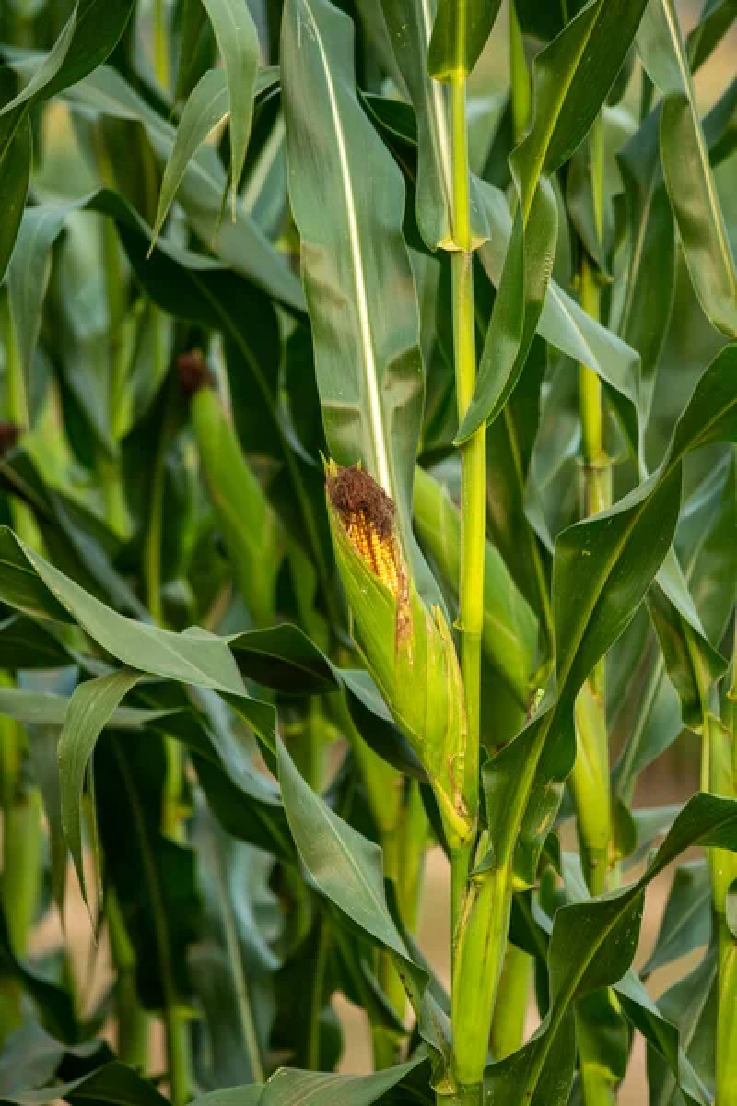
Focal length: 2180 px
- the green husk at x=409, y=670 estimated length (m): 0.24
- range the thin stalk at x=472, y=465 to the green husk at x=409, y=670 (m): 0.14
